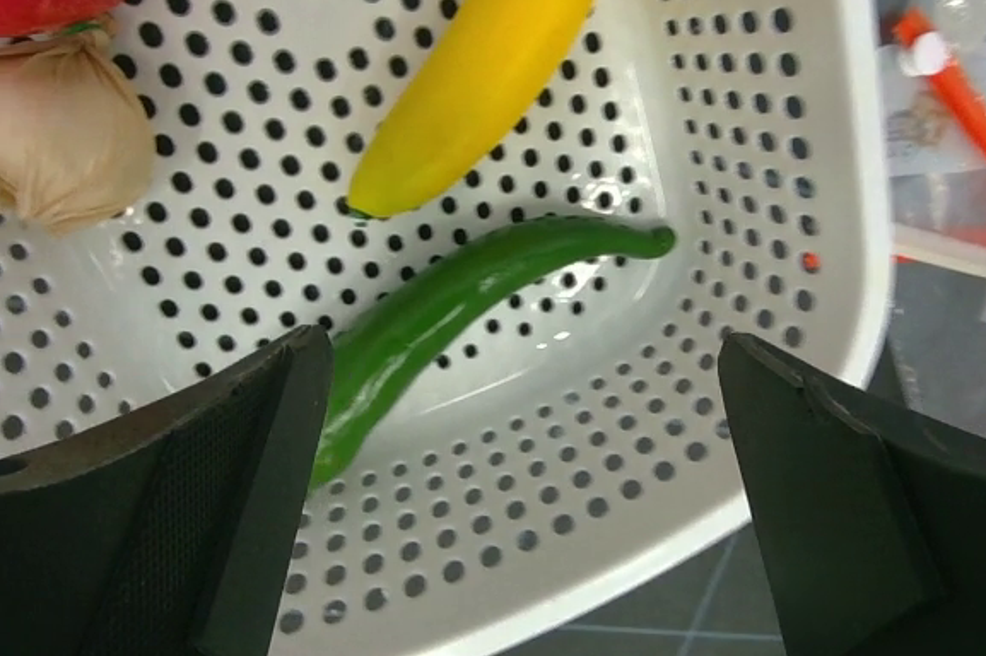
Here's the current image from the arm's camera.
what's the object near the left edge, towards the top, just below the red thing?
a papery bulb, like an onion or garlic
Which way is the white perforated basket at [853, 144] from the fingertips, left or right, and how far in millimetres?
Right by 84 mm.
what is distance of the white perforated basket at [853, 144] to the camera
Use millimetres.
About 171 mm.
How far must the fingertips go to be at the green chili pepper at [506, 281] in millimetres?
About 67 mm.
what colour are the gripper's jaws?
black
What's the distance from my viewpoint to the yellow banana at [506, 7] in millimetres?
About 182 mm.
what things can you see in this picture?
basket, green pepper, yellow vegetable or fruit, onion or garlic bulb, something red, gripper jaws
